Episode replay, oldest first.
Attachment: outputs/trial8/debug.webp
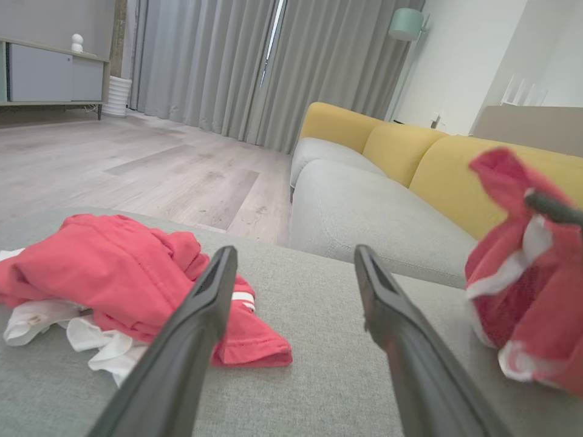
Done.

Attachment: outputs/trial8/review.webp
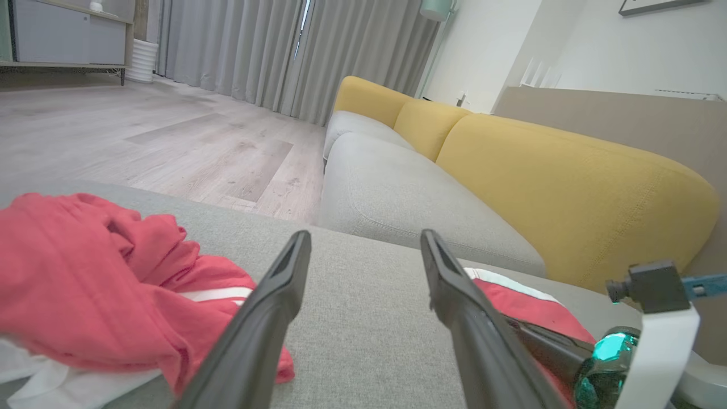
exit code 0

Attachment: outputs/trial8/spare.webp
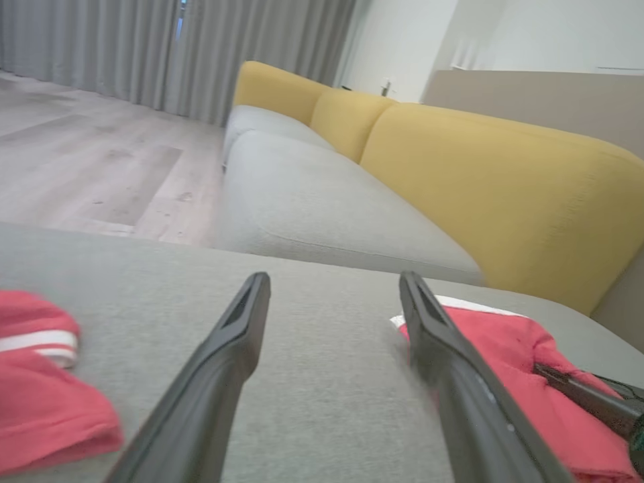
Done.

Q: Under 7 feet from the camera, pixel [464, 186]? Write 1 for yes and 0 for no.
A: 1
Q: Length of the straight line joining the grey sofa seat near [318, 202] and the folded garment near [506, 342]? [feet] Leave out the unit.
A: 1.6
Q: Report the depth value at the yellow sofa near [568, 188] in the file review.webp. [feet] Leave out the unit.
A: 2.5
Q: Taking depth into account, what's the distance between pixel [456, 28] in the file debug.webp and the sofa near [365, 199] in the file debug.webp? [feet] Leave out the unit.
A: 7.3
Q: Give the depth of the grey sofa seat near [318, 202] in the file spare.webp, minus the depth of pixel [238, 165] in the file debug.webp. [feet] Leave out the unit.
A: -5.6
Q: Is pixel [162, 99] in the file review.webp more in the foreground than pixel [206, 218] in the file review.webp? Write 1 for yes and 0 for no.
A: 0
